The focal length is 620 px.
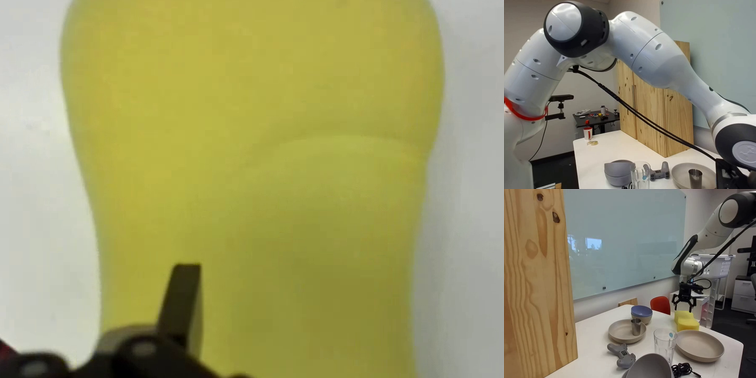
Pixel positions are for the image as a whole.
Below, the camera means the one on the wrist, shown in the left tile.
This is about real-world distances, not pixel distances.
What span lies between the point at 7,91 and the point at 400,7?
156 millimetres

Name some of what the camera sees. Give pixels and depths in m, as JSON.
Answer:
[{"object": "yellow block", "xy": [253, 83], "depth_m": 0.191}]

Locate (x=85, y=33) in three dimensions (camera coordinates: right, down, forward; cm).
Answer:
(-5.0, -4.7, 19.1)

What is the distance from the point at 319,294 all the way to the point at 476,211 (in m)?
0.118

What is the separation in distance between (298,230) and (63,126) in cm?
11.7

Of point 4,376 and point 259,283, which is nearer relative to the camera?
point 4,376

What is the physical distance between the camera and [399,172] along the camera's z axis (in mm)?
196

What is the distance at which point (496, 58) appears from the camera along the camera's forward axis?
276 mm

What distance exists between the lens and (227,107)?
19.2 centimetres

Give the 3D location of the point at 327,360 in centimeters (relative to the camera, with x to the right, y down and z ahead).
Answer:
(2.4, 5.4, 19.2)

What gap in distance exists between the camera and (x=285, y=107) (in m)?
0.192

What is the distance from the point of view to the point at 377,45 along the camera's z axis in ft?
0.634

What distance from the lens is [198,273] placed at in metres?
0.149

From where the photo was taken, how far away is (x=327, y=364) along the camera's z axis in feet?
0.631

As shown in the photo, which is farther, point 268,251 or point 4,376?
point 268,251

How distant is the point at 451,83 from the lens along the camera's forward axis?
0.274m

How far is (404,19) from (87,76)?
9.9cm

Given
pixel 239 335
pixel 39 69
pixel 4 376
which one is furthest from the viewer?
pixel 39 69
